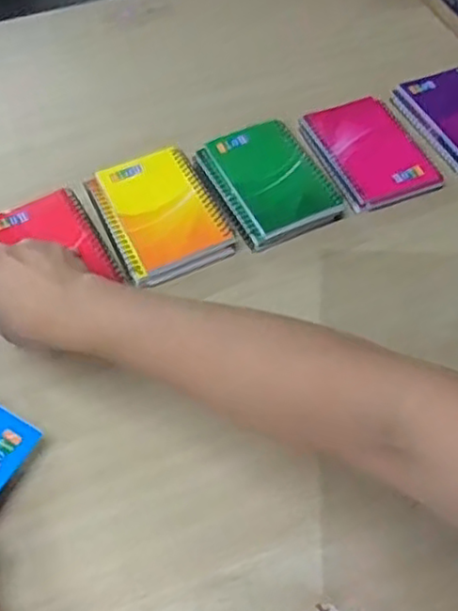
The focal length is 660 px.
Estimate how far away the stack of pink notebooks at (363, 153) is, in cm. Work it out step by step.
Endpoints: (300, 120), (443, 183)
True span ≈ 14.9 cm
Apparent span = √((443 − 300)² + (183 − 120)²) = 156 px
Distance = focal length × true span ÷ apparent span = 660 × 14.9 ÷ 156 = 63.0 cm
